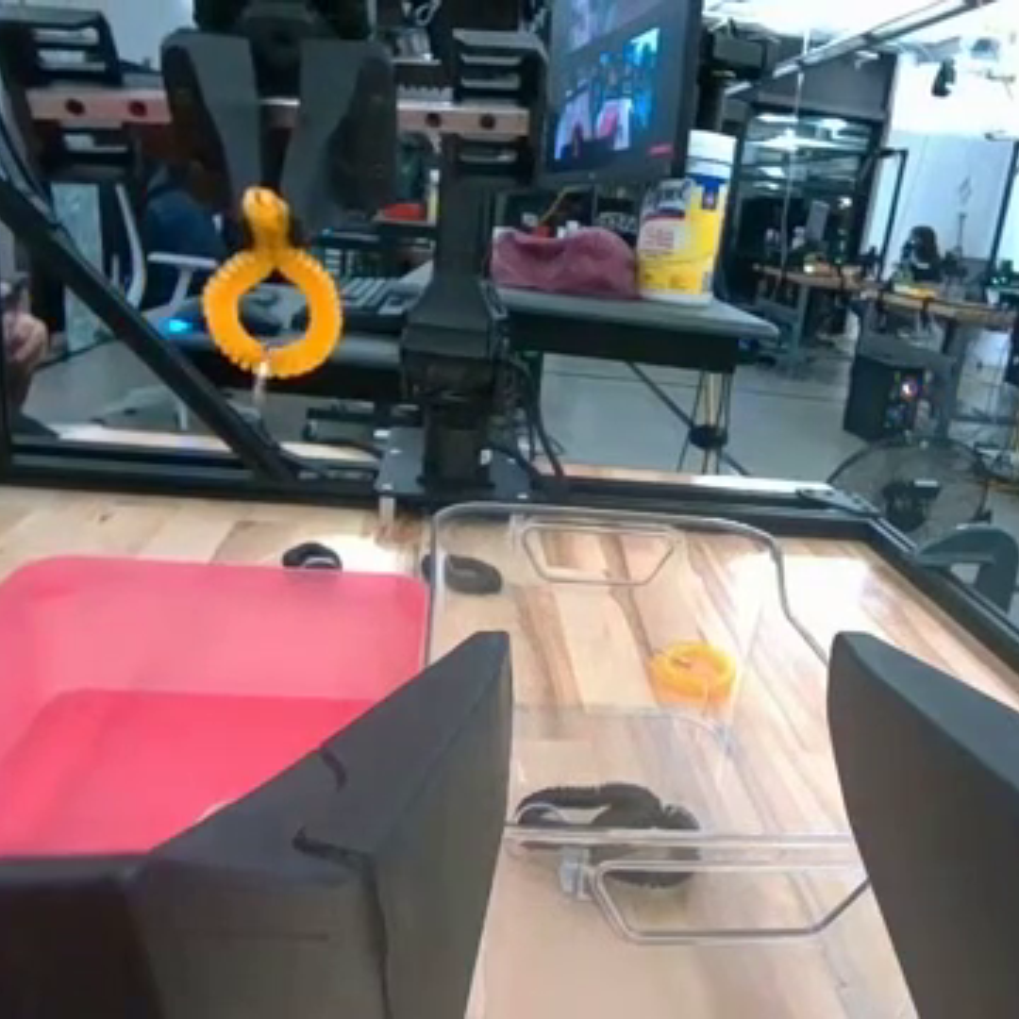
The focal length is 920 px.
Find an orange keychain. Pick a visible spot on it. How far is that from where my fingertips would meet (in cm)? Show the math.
Where the fingertips would meet: pixel (681, 671), depth ~ 10.9 cm
Orange keychain: pixel (270, 363), depth ~ 30.2 cm
Ahead = object depth - fingertip depth = 30.2 - 10.9 = 19.3 cm
Right of the fingertips ~ -11.7 cm
Down from the fingertips ~ -6.9 cm
Straight-line distance = sqrt(ahead**2 + right**2 + down**2) = sqrt(19.3**2 + (-11.7)**2 + (-6.9)**2) = 23.6 cm
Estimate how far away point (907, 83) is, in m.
5.151
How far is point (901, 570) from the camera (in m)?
0.747
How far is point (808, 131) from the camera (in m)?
5.221
